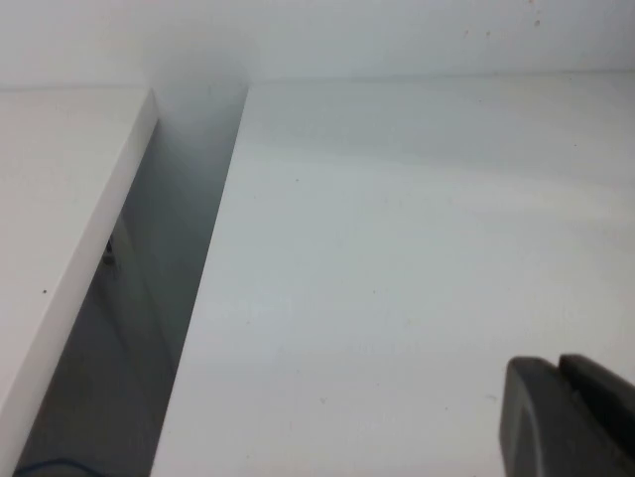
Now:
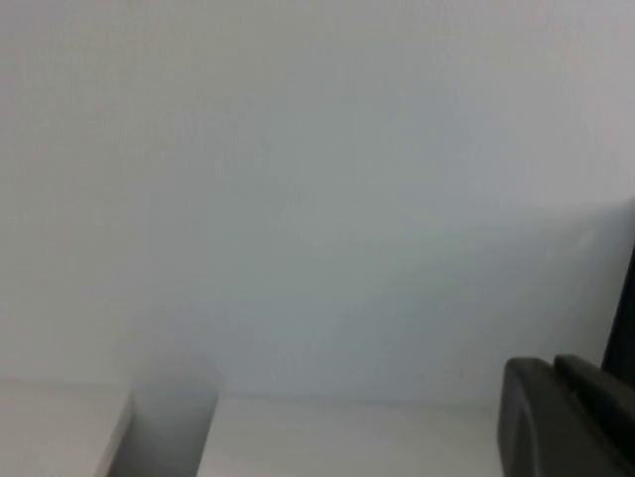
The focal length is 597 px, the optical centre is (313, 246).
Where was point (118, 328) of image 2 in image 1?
[117, 4]
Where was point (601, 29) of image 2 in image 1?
out of view
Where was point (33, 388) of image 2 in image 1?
[39, 93]
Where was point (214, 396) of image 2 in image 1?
[243, 87]
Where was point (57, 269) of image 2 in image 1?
out of view
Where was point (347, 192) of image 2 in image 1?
out of view
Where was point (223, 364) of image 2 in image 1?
[247, 43]
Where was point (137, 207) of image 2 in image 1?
out of view
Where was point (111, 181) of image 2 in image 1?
out of view
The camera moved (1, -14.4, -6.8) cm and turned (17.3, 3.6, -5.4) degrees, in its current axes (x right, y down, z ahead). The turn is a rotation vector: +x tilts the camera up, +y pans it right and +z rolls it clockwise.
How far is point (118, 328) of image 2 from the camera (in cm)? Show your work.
Same point in image 1: (117, 4)
Lens distortion: small
Corrected for the turn = (117, 4) rotated by (-17.3, -3.6, 5.4) degrees = (105, 176)
Parallax in y = 176 - 328 = -152 px
Pixels from centre = 176 - 246 = -70 px
Depth = (focal length * move down - pixels from centre * move ahead) / parallax = (597 * (-14.4) - (-70) * (-6.8)) / (-152) = (-8596.8 - 476) / (-152) = -9072.8 / (-152) = 59.7 cm
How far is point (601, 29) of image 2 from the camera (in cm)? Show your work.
Same point in image 1: out of view, so can't triangulate
Estimated depth: about 50.4 cm
